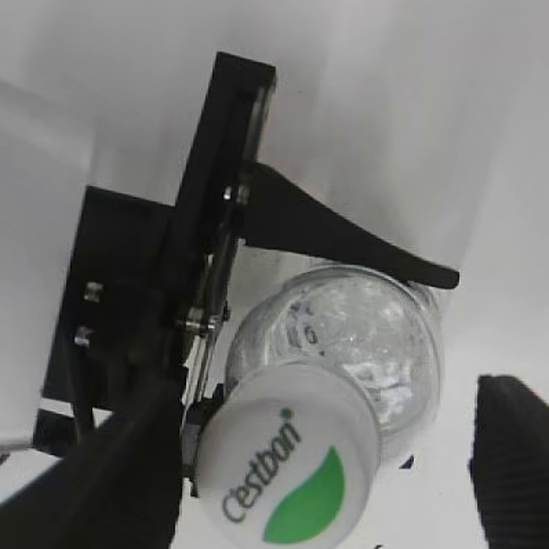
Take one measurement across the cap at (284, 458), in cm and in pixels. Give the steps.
Actual span ≈ 2.8 cm
Endpoints: (204, 433), (370, 486)
Span in pixels = √((370 - 204)² + (486 - 433)²) = 174 px
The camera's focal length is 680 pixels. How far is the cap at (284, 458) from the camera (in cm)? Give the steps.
Depth = focal length · actual span / span in pixels = 680 · 2.8 / 174 = 10.9 cm
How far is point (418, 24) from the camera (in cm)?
26.2
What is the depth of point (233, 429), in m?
0.109
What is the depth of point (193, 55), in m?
0.273
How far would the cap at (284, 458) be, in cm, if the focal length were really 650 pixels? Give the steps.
Depth = focal length · actual span / span in pixels = 650 · 2.8 / 174 = 10.5 cm
